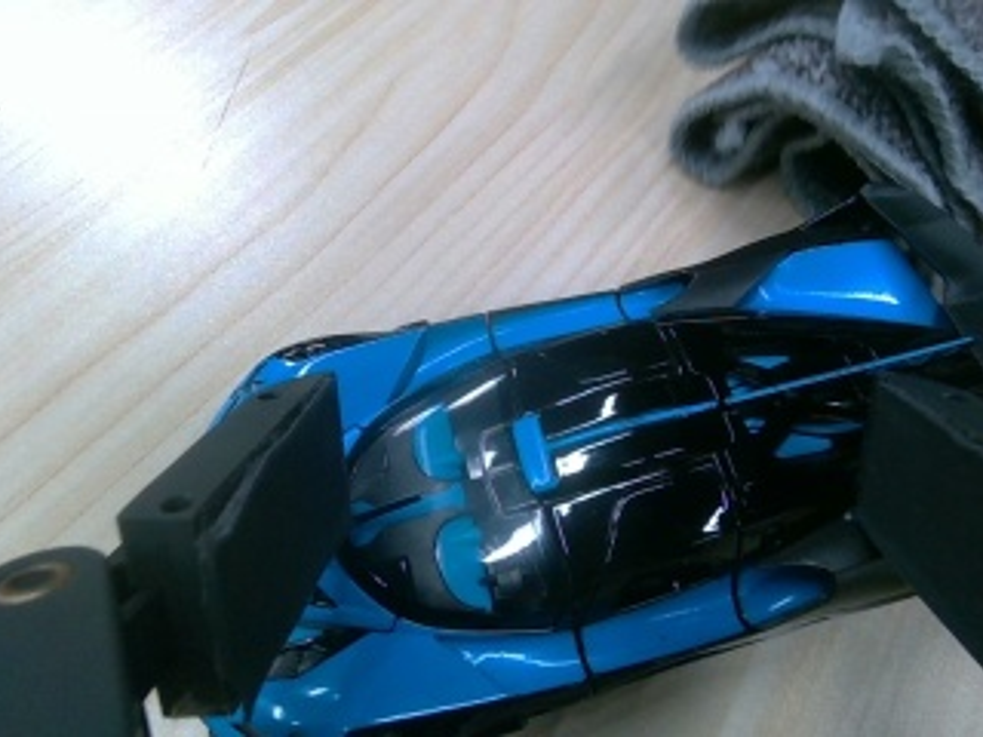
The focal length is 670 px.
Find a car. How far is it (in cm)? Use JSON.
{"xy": [603, 440], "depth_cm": 9.7}
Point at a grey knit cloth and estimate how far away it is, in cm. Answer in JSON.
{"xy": [981, 99], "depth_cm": 13.1}
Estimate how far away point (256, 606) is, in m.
0.067
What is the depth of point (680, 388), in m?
0.101
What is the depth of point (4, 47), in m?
0.181
